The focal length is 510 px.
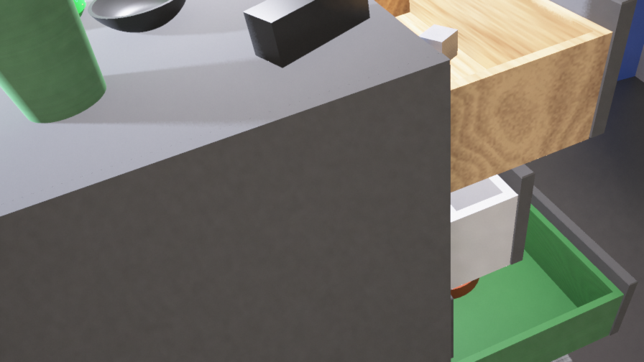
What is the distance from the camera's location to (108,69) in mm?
349

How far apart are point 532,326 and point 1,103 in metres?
0.64

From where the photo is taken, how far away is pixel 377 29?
0.32 m

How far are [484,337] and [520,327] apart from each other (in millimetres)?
50

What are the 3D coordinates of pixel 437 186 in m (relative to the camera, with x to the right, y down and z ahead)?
(0.078, 0.004, 0.342)

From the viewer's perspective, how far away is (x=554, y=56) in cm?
33.1

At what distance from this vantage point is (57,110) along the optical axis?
302 mm

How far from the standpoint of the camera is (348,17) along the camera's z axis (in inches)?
12.83

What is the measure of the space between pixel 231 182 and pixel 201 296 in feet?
0.30

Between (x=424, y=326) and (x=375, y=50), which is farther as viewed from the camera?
(x=424, y=326)

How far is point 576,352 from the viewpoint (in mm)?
1676

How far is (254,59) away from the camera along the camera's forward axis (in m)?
0.32

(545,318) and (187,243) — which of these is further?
(545,318)

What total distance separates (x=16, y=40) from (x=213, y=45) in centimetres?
11.9

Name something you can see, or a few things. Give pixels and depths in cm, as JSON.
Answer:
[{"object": "block", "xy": [300, 26], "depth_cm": 30.3}, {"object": "bowl", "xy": [137, 19], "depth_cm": 36.0}]

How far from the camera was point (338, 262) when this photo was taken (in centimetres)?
35.4

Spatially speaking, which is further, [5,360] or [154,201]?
[5,360]

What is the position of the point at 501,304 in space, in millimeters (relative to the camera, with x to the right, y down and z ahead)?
(249, 171, 706)
